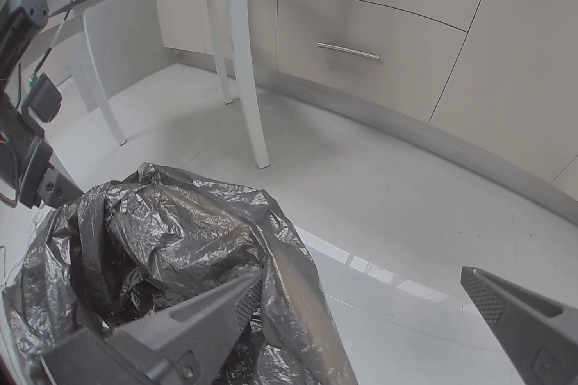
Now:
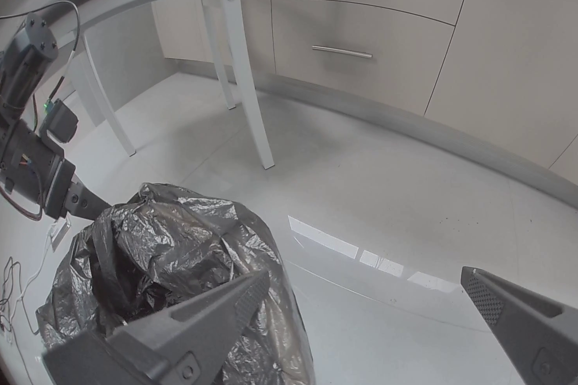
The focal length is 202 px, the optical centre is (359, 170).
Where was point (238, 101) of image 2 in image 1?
[236, 96]
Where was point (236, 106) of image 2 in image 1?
[233, 101]
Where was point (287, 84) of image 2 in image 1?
[288, 82]
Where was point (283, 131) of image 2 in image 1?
[281, 129]
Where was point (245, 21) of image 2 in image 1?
[249, 14]
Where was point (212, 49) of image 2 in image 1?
[213, 39]
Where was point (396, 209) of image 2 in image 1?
[395, 218]
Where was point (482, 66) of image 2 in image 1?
[491, 76]
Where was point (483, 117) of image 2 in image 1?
[489, 128]
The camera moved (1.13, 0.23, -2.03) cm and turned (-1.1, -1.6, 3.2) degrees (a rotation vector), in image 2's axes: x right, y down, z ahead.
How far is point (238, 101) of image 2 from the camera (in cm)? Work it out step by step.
Match in image 1: (236, 96)
Lens distortion: too large to triangulate
Depth ≈ 63.9 cm
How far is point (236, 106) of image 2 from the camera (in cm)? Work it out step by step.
Match in image 1: (233, 101)
Lens distortion: too large to triangulate
Depth ≈ 62.0 cm
